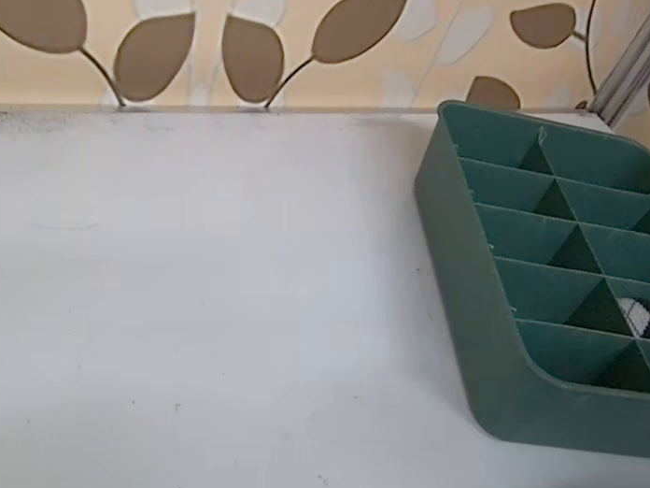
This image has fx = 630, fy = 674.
(1) Say the depth of the spot at pixel (523, 380). (in centimeters) Use a full sentence.
Solution: The range from the camera to the spot at pixel (523, 380) is 42.7 cm.
(2) Say the depth of the spot at pixel (4, 285). (in centimeters) Use a full sentence.
Solution: The range from the camera to the spot at pixel (4, 285) is 42.2 cm.
(3) Say the depth of the spot at pixel (588, 189). (in centimeters) Use a full sentence.
Solution: The range from the camera to the spot at pixel (588, 189) is 62.9 cm.
(4) Say the depth of the spot at pixel (286, 179). (in centimeters) Use a full sentence.
Solution: The range from the camera to the spot at pixel (286, 179) is 60.1 cm.
(5) Say the depth of the spot at pixel (546, 378). (in centimeters) Use a full sentence.
Solution: The range from the camera to the spot at pixel (546, 378) is 41.4 cm.
